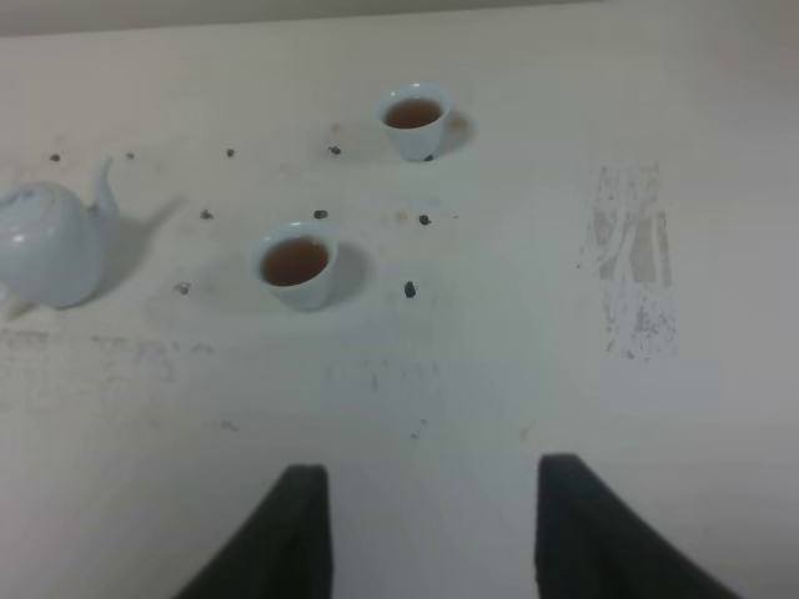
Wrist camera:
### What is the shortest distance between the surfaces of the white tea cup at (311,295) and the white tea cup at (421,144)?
4.3 inches.

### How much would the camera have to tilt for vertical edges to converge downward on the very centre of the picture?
42°.

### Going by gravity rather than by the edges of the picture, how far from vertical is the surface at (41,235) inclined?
7°.

